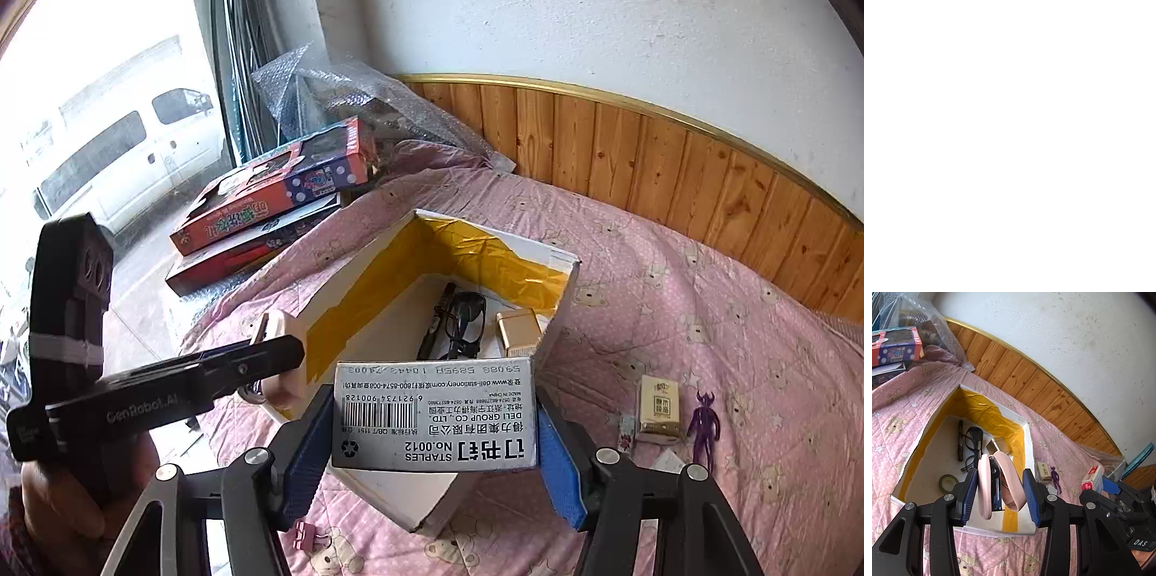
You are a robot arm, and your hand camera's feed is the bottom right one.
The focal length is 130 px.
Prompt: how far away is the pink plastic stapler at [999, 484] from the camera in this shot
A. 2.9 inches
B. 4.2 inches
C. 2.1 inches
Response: B

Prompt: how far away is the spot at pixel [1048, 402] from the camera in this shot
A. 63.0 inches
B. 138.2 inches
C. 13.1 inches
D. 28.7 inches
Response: D

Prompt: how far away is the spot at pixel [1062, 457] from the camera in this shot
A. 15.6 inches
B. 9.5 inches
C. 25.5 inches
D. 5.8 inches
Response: C

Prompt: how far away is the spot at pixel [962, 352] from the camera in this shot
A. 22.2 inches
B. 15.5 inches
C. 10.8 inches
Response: A

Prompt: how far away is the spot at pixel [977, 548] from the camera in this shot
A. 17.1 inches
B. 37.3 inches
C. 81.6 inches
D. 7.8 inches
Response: D

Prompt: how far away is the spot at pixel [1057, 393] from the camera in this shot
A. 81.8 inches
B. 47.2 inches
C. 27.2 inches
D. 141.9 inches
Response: C

